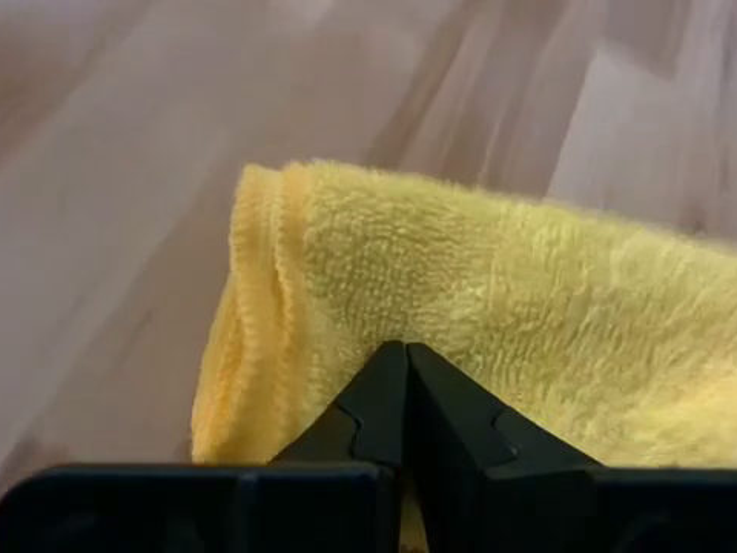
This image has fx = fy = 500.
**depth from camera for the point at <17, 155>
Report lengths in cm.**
12.5 centimeters

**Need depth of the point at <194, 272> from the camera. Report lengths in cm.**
12.3 centimeters

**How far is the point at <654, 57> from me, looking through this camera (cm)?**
18.9 centimeters

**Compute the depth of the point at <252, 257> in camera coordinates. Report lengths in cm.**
10.6 centimeters

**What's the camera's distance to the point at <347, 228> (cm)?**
10.8 centimeters

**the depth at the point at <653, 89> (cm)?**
18.2 centimeters

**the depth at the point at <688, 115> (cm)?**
18.1 centimeters

